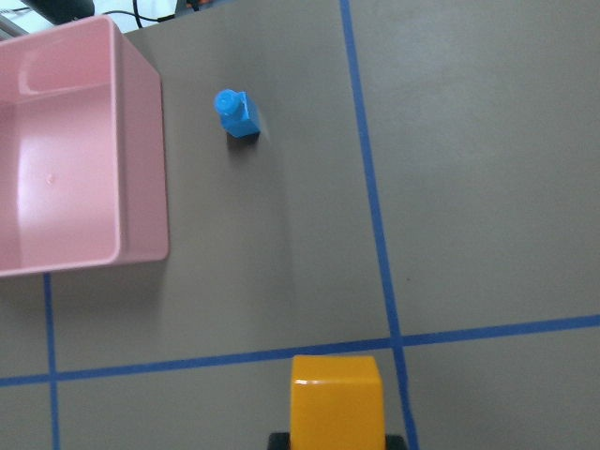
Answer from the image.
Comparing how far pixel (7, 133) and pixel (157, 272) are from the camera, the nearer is pixel (157, 272).
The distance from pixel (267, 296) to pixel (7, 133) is 0.407 m.
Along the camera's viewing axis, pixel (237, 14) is 0.504 m out.
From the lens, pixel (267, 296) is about 0.451 m away.
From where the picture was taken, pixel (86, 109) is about 0.533 m away.
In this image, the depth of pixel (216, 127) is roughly 0.491 m.
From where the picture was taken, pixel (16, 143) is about 0.551 m away.
